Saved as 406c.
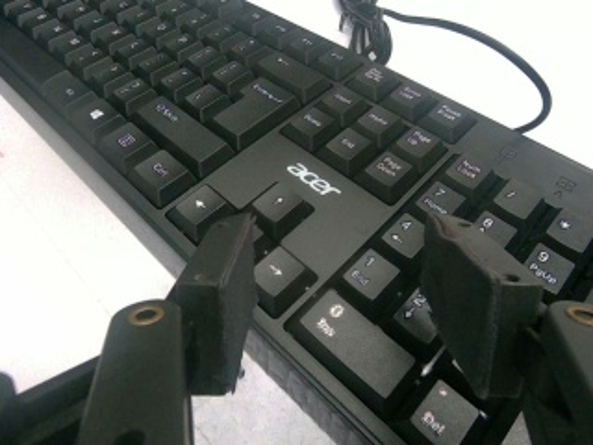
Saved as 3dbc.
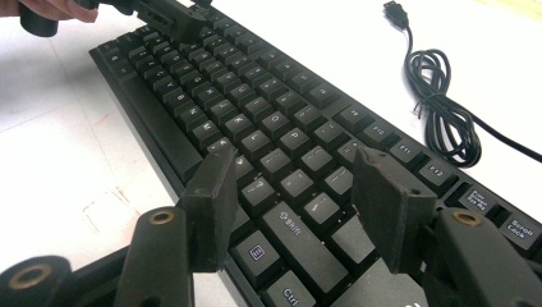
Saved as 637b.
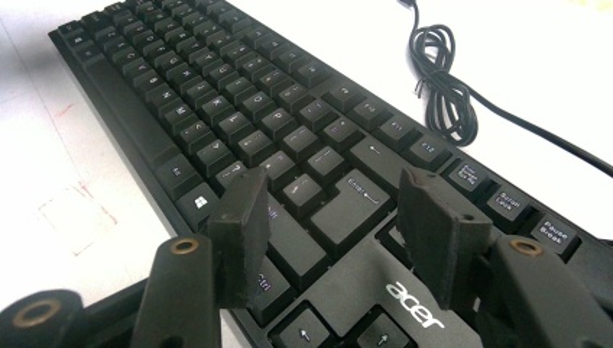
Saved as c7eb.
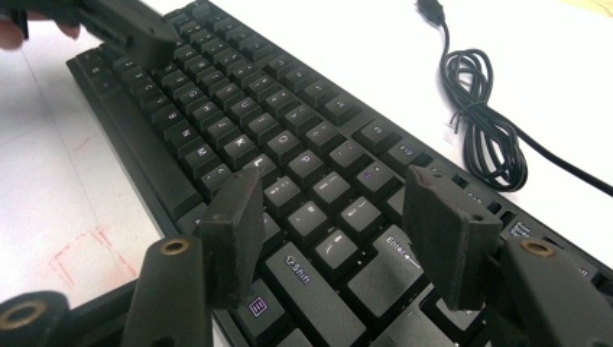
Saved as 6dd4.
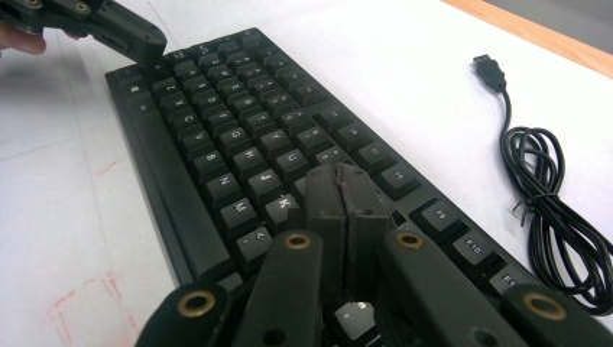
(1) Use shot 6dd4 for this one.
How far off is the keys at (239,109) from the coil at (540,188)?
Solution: 178mm or so.
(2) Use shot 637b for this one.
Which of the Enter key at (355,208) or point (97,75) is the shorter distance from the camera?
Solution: Looks like the Enter key at (355,208).
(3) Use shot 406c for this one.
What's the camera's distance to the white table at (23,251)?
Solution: About 154mm from the camera.
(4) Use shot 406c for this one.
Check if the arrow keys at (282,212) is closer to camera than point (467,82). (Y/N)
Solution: Y
